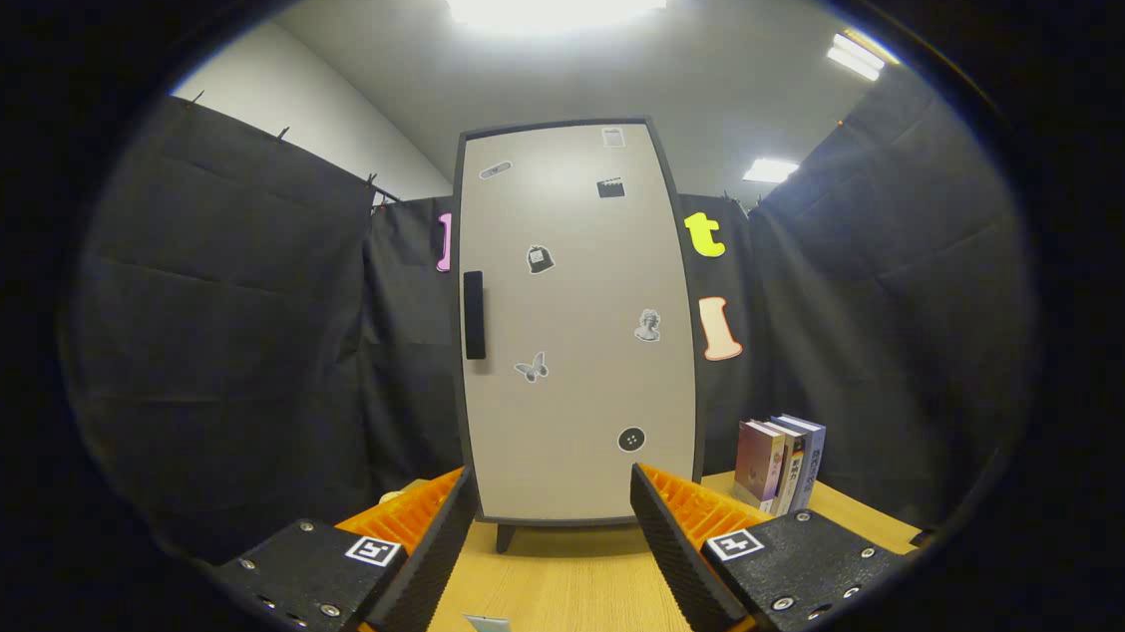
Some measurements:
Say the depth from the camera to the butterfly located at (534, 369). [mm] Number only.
477
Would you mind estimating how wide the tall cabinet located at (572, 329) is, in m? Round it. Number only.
0.35
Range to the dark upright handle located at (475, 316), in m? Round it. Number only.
0.45
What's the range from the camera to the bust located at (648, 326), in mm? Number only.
478
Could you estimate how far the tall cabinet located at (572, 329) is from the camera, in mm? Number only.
480
